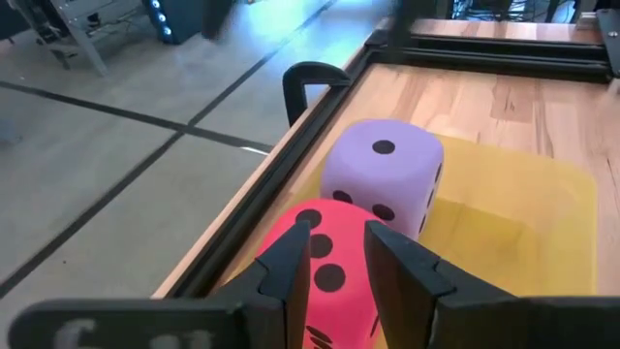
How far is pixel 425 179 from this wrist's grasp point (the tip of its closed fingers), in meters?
0.14

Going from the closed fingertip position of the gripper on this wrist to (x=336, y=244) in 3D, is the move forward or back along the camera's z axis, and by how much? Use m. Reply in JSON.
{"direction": "forward", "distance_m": 0.073}

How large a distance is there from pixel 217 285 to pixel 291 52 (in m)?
2.63

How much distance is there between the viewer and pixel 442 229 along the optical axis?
0.904 ft

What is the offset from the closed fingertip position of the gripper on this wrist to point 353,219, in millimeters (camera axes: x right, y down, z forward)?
(15, 7, 84)

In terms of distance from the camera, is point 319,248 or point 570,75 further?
point 570,75

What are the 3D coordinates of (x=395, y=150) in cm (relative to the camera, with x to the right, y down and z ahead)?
(6.3, -2.0, 23.6)

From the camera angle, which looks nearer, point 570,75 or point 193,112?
point 570,75

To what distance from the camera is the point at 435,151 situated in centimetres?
23.4

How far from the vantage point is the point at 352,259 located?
17.5 centimetres

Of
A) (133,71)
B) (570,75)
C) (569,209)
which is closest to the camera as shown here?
(569,209)

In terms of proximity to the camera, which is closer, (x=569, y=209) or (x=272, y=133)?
(x=569, y=209)

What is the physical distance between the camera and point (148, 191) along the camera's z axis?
65.10 inches

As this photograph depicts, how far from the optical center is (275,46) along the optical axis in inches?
109.17

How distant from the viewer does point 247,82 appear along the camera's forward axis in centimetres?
237.8

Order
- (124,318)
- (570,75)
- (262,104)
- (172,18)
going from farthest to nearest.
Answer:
(172,18), (262,104), (570,75), (124,318)

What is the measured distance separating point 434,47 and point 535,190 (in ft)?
1.01

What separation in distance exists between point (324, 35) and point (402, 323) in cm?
302.8

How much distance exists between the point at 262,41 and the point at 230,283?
10.310 feet

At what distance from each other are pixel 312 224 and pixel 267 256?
4.71 inches

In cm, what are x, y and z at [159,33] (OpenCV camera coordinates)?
(-155.3, -146.5, 316.8)

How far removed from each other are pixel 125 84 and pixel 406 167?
118.94 inches

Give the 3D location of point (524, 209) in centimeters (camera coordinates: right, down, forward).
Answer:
(19.1, 2.9, 27.9)

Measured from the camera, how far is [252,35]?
302.3cm

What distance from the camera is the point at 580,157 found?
1.022 ft

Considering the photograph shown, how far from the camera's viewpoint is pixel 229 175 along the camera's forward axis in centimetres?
165.4

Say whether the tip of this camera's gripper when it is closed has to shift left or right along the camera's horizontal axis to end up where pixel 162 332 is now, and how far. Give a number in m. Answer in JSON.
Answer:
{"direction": "left", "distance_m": 0.027}
